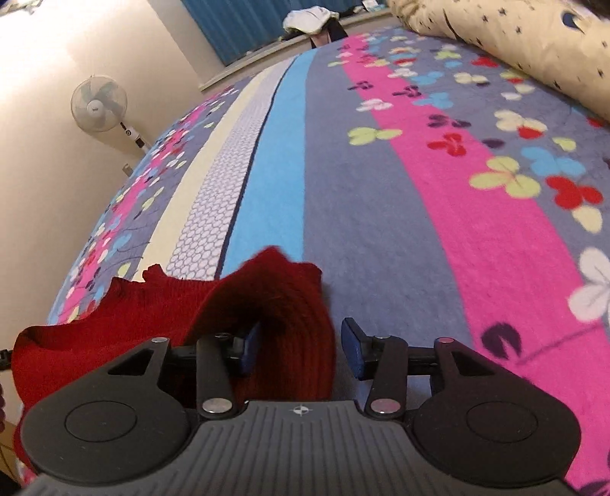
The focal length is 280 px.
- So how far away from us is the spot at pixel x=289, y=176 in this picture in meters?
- Around 0.38 m.
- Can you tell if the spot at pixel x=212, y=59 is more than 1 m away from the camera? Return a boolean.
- True
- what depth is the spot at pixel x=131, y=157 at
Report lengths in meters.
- Around 1.87 m.
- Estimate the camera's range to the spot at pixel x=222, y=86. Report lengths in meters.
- Around 1.70 m.
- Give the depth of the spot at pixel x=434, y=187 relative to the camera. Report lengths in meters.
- Around 0.26 m.
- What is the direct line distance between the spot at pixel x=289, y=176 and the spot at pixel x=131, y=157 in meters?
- Around 2.11 m.
